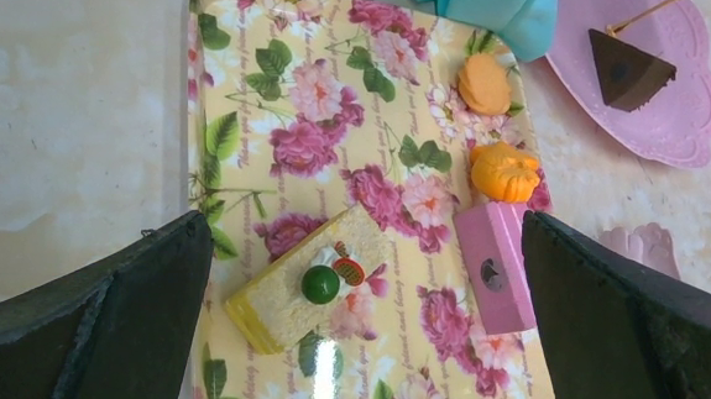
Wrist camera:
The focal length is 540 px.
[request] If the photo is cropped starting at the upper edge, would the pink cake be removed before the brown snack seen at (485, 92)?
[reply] no
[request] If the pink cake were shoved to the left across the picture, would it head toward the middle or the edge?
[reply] the middle
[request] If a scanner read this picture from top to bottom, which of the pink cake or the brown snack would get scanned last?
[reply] the pink cake
